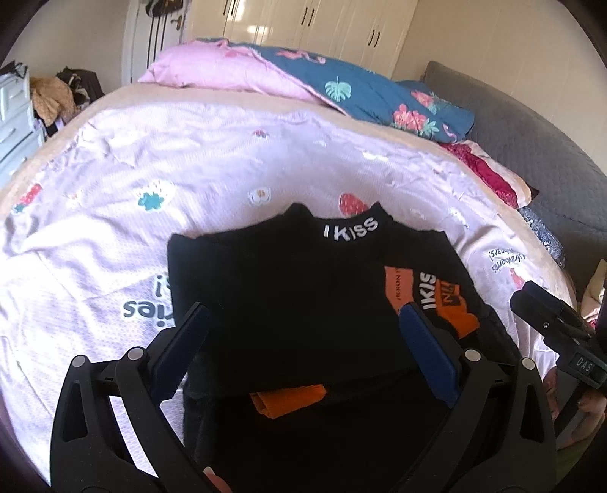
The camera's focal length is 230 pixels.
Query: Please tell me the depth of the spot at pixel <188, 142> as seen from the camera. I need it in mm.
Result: About 379 millimetres
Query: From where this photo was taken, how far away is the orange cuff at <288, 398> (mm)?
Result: About 142 millimetres
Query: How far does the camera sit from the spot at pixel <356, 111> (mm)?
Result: About 875 millimetres
